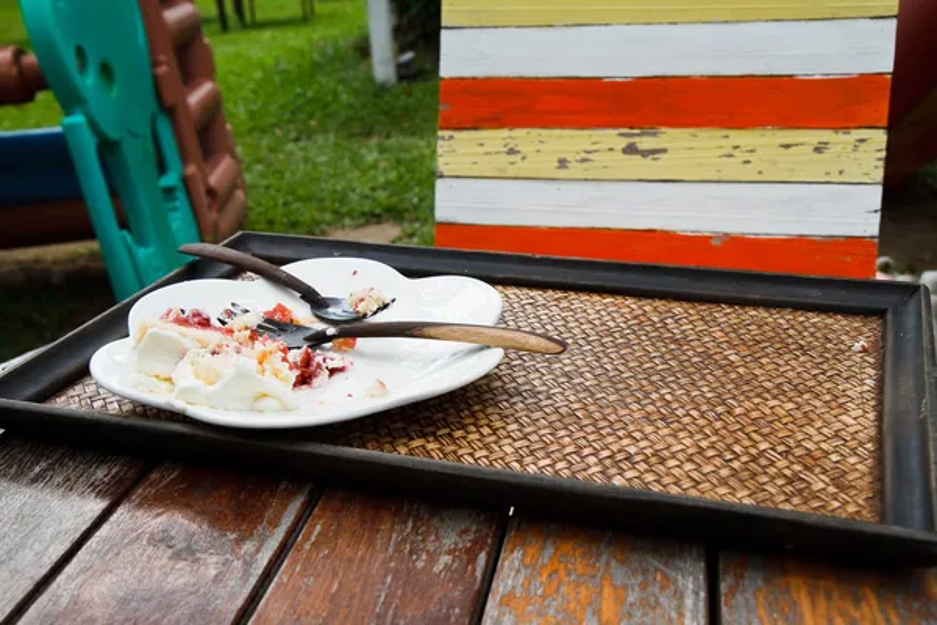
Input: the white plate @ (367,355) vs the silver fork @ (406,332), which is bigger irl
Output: The white plate.
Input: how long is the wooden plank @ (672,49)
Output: 0.353 m.
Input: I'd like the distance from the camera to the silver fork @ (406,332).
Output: 0.612 m.
